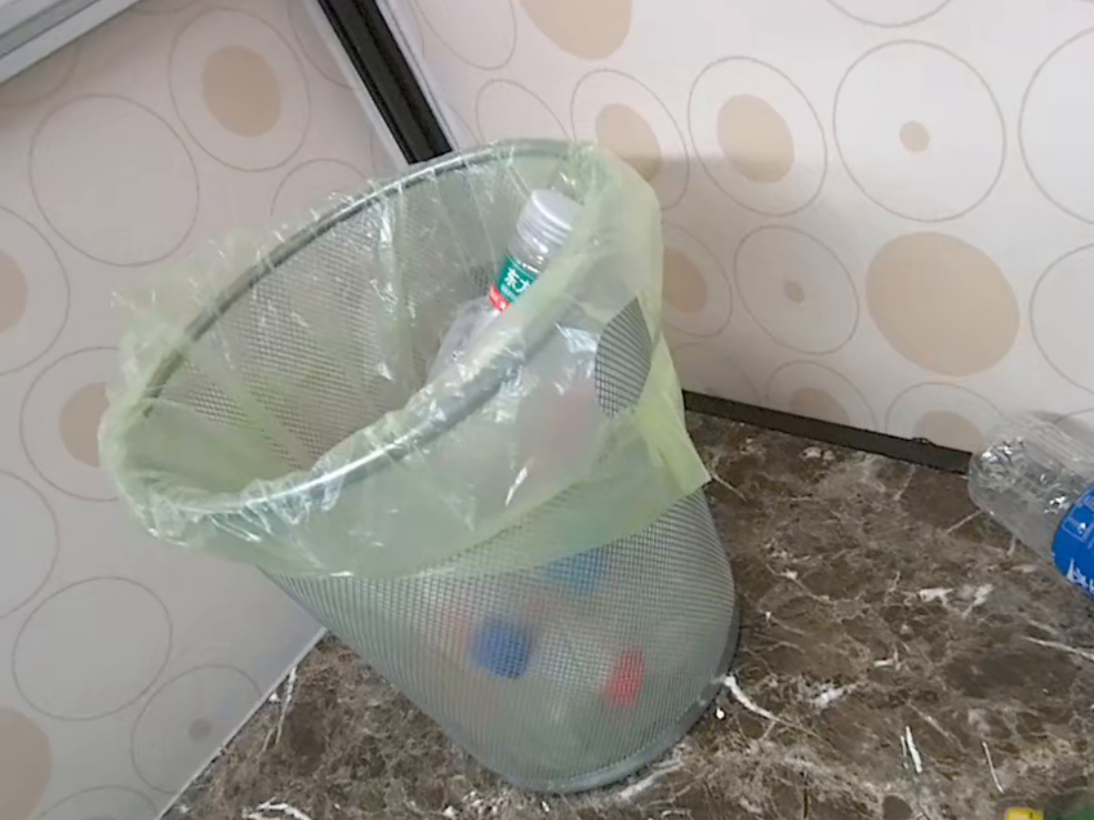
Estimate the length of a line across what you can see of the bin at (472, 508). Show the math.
Real size ≈ 23.3 cm
Opposite edges: (168, 541), (688, 437)
Apparent size = √((688 − 168)² + (541 − 437)²) = 530 px
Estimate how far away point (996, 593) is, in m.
0.526
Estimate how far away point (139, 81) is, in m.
0.596
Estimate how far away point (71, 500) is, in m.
0.617
